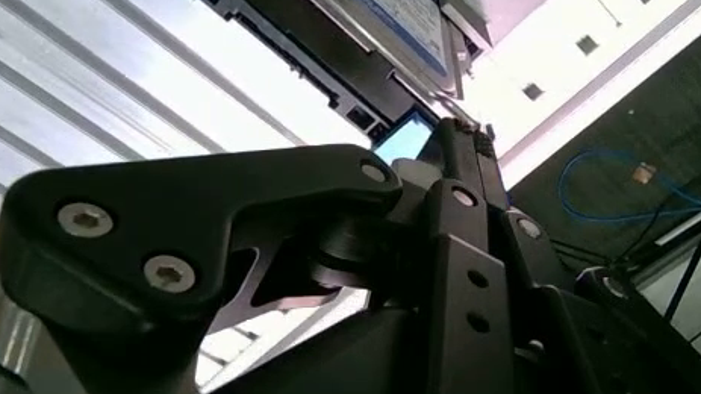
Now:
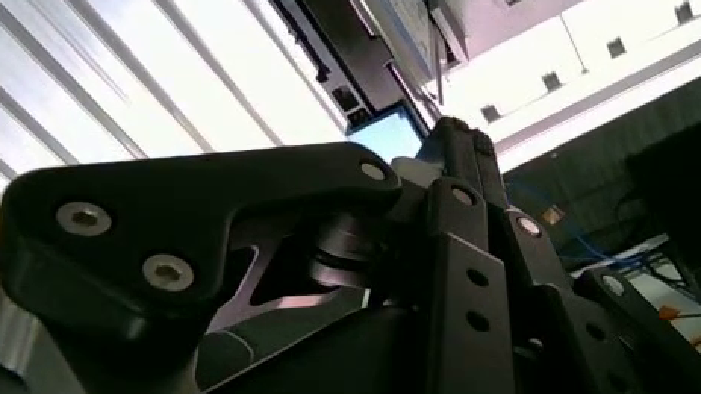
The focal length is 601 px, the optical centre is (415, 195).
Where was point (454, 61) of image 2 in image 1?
[477, 51]
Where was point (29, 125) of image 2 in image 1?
hidden
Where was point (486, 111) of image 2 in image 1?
[528, 90]
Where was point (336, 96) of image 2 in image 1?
[352, 117]
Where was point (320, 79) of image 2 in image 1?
[332, 105]
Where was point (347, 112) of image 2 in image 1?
[366, 130]
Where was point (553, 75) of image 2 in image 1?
[587, 37]
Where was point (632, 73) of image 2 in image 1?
[668, 15]
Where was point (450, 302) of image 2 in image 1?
on the gripper
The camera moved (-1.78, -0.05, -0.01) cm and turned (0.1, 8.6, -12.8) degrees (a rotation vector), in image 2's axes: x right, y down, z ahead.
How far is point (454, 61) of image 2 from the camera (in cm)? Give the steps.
Same point in image 1: (477, 51)
Lens distortion: small
Corrected for the turn = (477, 51) rotated by (-0.1, -8.6, 12.8) degrees = (417, 60)
Shift in x = 417 - 454 = -37 px
Pixels from centre = 417 - 415 = 2 px
Depth = (focal length * move right - pixels from centre * move ahead) / shift = (601 * (-1.78) - 2 * (-0.01)) / (-37) = (-1069.78 - (-0.02)) / (-37) = -1069.76 / (-37) = 28.9 cm
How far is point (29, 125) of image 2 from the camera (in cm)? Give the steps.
Same point in image 1: hidden, so can't triangulate
Depth by eye: about 35.7 cm
